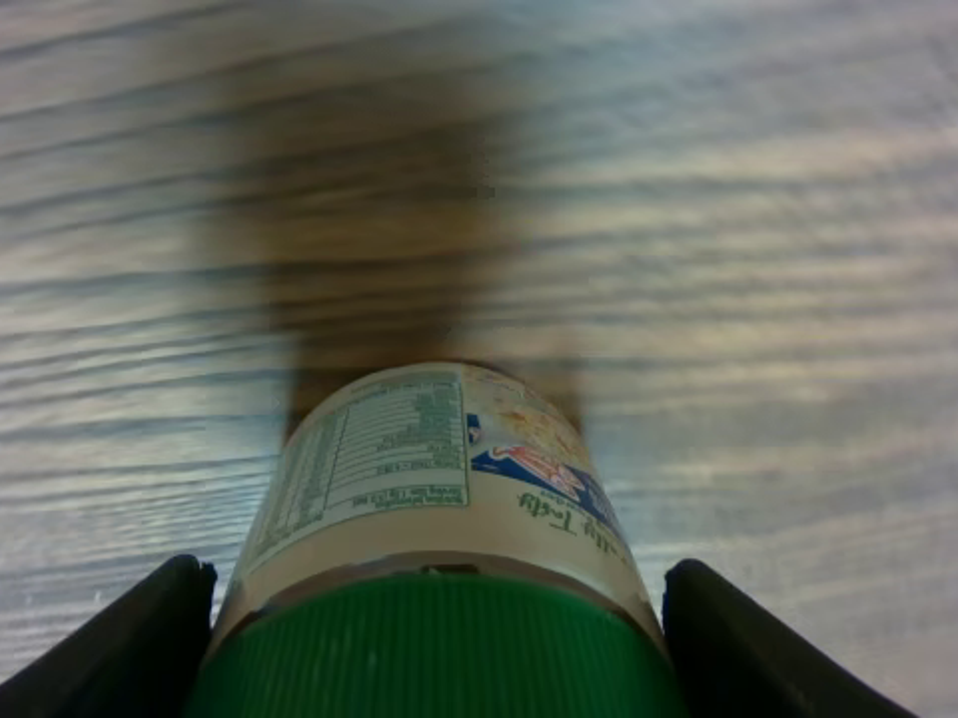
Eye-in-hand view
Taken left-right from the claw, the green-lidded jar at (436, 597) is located 0.2 cm left.
